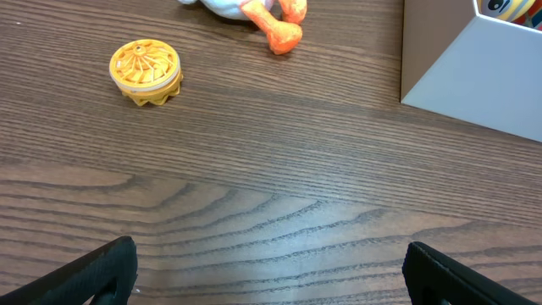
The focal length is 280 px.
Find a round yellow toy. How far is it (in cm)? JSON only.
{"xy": [146, 72], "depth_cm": 20.2}
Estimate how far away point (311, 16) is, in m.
0.291
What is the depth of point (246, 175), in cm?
20.3
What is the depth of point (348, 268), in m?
0.182
